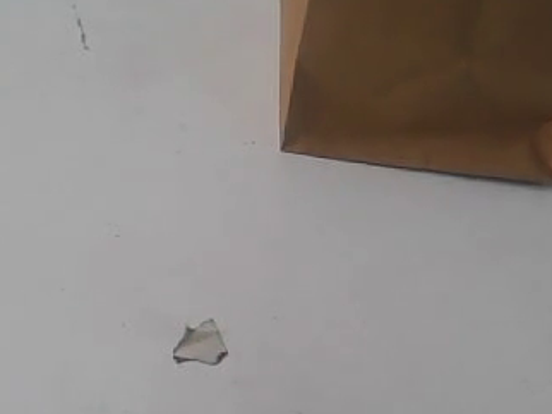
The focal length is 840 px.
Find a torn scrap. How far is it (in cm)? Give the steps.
Position in the image: (201, 344)
Endpoints: (179, 342), (223, 342)
Span in pixels = 223 - 179 = 44 px
Physical span ≈ 1.8 cm
Distance = focal length · physical span / span in pixels = 840 · 1.8 / 44 = 34.4 cm
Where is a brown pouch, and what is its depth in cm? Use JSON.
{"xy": [456, 36], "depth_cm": 36.4}
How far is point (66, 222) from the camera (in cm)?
36.7
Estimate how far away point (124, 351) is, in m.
0.33
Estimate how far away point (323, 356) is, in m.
0.34
